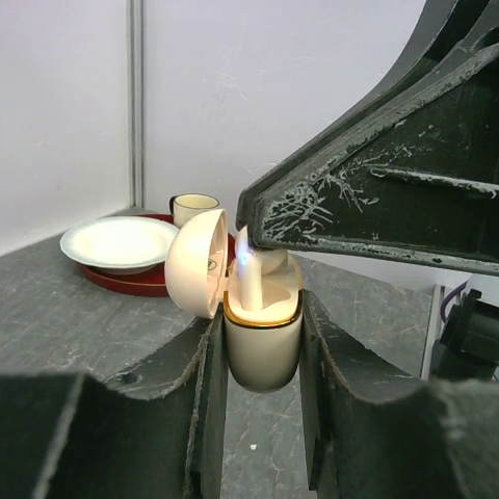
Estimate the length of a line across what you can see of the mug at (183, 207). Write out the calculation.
Real size ≈ 8.4 cm
Edges: (171, 215), (207, 195)
Size in pixels = √((207 − 171)² + (215 − 195)²) = 41 px
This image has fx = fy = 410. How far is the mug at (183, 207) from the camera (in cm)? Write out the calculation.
Distance = focal length × real size / size in pixels = 410 × 8.4 / 41 = 84.0 cm
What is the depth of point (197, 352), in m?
0.091
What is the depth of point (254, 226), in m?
0.105
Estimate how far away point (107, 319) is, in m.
0.581
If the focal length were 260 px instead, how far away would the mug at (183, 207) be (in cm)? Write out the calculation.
Distance = focal length × real size / size in pixels = 260 × 8.4 / 41 = 53.3 cm
